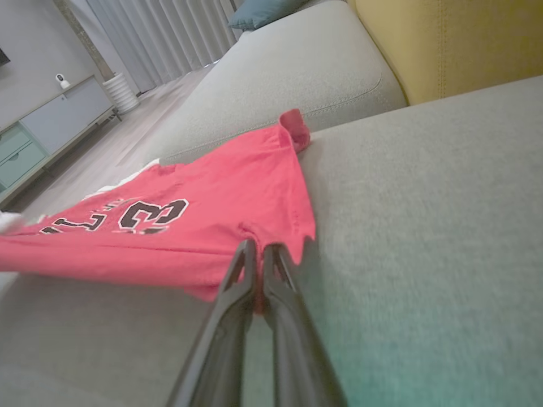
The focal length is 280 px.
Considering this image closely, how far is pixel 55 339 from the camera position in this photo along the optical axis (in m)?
0.207

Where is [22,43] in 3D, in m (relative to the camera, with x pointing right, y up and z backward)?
(-2.251, 1.464, -2.425)

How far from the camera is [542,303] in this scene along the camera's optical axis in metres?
0.120

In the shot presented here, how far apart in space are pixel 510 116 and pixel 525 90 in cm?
6.0

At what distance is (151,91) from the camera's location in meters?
3.717

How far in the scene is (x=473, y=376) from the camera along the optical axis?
109 millimetres

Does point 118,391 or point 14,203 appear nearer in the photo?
point 118,391

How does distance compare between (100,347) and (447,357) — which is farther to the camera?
(100,347)

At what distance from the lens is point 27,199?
80.58 inches

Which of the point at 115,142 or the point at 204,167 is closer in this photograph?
the point at 204,167

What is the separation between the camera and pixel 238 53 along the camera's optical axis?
1.028 meters

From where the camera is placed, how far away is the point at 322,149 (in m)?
0.289

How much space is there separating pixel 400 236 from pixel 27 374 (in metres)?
0.289

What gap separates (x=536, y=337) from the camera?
11.1cm

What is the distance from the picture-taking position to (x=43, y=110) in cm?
215.9

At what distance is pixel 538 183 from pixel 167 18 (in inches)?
159.13

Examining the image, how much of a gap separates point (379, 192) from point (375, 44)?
24.27 inches

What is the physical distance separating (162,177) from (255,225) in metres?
0.180

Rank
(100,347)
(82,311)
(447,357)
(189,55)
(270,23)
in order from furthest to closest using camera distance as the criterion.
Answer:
(189,55) > (270,23) > (82,311) > (100,347) > (447,357)

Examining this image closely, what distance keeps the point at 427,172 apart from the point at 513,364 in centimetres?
13.3

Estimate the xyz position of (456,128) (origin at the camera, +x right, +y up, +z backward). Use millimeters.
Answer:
(154, 62, -242)

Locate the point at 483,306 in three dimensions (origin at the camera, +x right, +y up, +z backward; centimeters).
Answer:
(9.7, -4.7, -12.7)

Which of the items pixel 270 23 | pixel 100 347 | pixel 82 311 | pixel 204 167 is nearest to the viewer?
pixel 100 347
